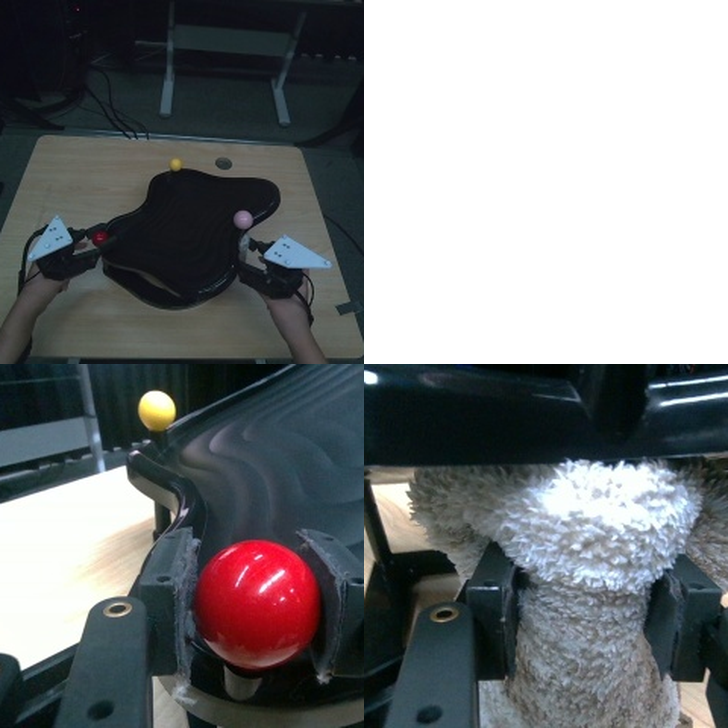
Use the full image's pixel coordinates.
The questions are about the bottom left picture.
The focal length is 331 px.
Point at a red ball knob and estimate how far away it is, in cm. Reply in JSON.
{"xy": [256, 604], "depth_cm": 7.9}
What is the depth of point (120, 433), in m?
2.303
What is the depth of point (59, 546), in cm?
34.3
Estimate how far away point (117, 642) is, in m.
0.061
